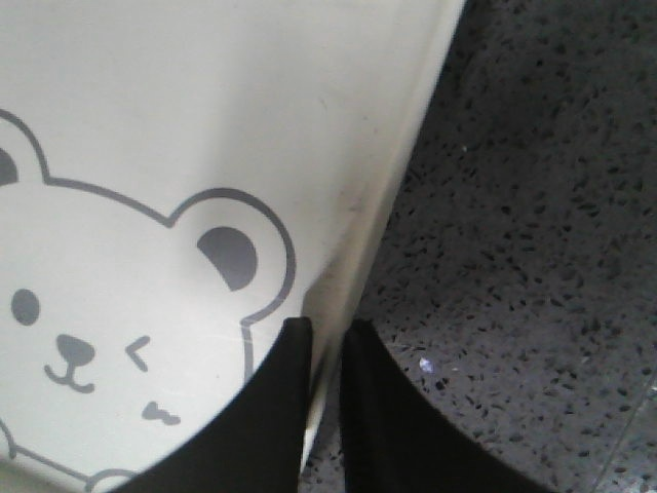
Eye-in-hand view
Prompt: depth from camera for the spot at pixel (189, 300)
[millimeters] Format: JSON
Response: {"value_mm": 143}

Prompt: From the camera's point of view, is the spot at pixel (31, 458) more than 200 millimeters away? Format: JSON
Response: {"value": false}

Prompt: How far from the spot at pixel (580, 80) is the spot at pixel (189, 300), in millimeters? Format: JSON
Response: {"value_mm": 117}

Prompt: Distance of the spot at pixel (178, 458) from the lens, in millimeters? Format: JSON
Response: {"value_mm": 65}

